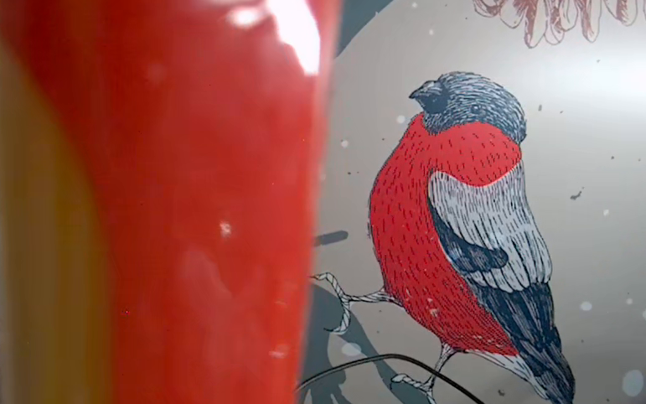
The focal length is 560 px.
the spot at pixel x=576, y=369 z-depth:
0.74m.
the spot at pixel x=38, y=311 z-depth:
0.06m.
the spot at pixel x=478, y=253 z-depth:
0.70m.
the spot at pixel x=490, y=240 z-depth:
0.70m.
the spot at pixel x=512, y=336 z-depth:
0.72m.
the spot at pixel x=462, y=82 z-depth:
0.67m.
